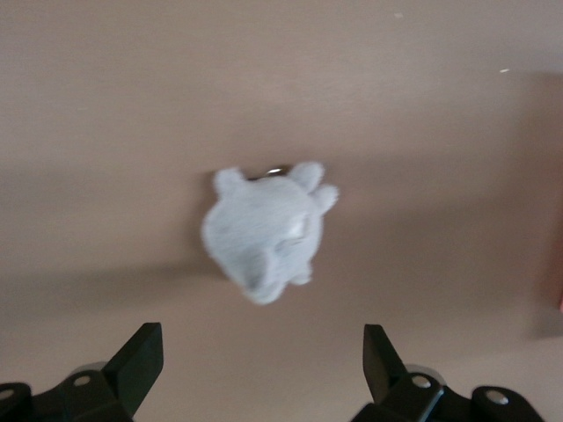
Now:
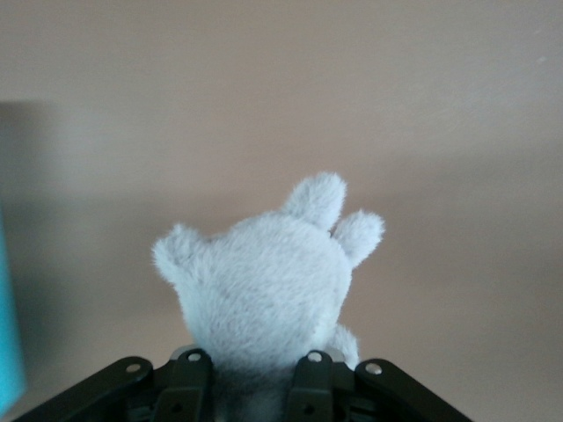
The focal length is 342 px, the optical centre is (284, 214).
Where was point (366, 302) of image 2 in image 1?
[205, 277]
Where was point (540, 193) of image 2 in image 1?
[391, 161]
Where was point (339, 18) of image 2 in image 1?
out of view
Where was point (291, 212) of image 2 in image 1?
moved
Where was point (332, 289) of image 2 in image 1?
moved
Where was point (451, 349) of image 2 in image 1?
[300, 326]
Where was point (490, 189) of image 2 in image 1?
[344, 152]
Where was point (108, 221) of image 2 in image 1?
out of view
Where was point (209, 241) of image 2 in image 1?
moved
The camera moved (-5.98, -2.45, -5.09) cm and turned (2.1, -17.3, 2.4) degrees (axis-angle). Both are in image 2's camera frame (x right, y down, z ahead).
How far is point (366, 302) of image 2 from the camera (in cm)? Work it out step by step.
In image 1: (205, 277)
Lens distortion: small
With the camera's turn undone = (205, 277) rotated by (-2.1, 17.3, -2.4) degrees = (312, 290)
Disparity in x = 312 - 366 = -54 px
Pixels from centre = 312 - 284 = 28 px
Depth = (focal length · move right - pixels from centre · move ahead) / disparity = (342 · (-5.98) - 28 · (-5.09)) / (-54) = (-2045.16 - (-142.52)) / (-54) = -1902.64 / (-54) = 35.2 cm
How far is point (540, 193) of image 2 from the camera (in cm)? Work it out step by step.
In image 1: (391, 161)
Lens distortion: small
With the camera's turn undone = (391, 161) rotated by (-2.1, 17.3, -2.4) degrees = (517, 159)
Disparity in y = 159 - 193 = -34 px
Pixels from centre = 159 - 214 = -55 px
Depth = (focal length · move down - pixels from centre · move ahead) / disparity = (342 · (-2.45) - (-55) · (-5.09)) / (-34) = (-837.9 - 279.95) / (-34) = -1117.85 / (-34) = 32.9 cm
